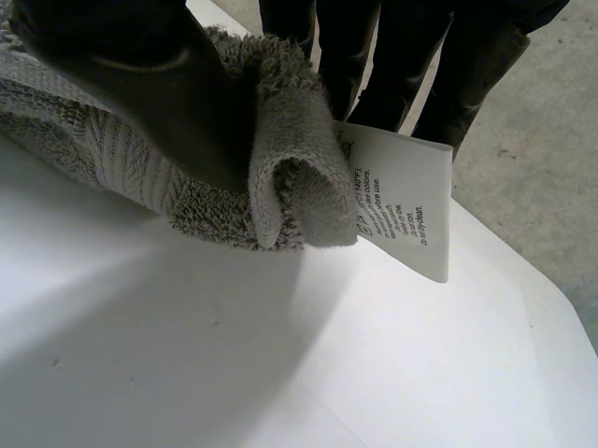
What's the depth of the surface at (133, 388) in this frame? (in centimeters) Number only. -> 12.5
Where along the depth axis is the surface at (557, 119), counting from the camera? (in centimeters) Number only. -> 54.1
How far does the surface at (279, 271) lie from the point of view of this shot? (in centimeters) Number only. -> 22.0
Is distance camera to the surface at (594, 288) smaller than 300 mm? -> no
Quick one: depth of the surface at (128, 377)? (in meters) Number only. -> 0.127
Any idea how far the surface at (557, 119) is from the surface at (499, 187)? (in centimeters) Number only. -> 12.5
